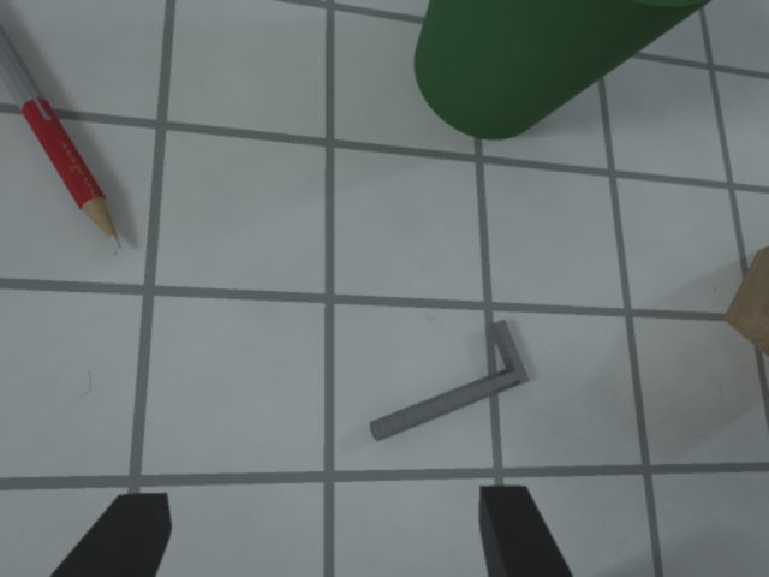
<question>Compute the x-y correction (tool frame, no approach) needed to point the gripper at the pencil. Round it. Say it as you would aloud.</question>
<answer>left by nine centimetres, up by four centimetres</answer>
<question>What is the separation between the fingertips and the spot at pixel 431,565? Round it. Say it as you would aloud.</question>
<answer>eleven centimetres</answer>
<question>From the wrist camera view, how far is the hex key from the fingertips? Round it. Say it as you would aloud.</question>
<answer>eleven centimetres</answer>
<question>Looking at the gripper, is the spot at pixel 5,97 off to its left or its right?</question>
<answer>left</answer>
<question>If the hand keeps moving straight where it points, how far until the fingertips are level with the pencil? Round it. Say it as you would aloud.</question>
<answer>eleven centimetres</answer>
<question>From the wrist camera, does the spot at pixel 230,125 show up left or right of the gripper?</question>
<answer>left</answer>
